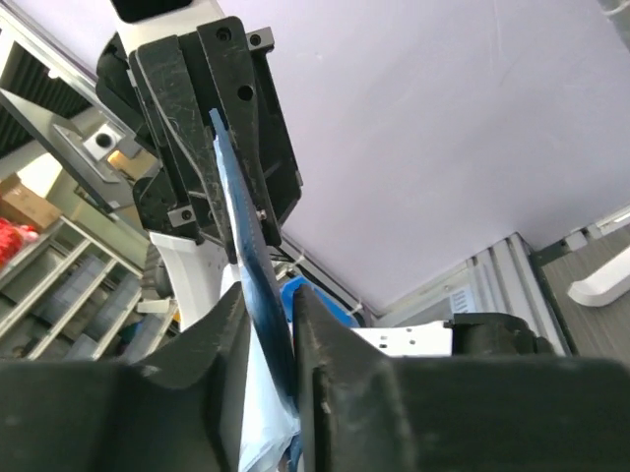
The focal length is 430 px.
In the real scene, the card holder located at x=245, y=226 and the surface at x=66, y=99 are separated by 435.5 centimeters, point to point.
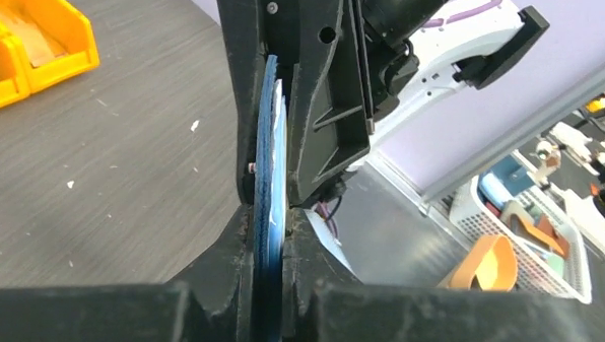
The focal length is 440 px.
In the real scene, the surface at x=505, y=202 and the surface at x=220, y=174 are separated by 72.2 centimeters, point to point.
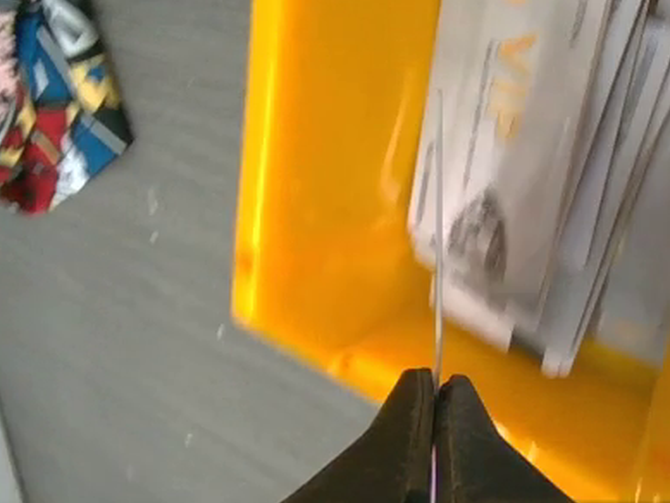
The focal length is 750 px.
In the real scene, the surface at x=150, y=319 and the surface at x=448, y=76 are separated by 22.7 centimeters, point to point.
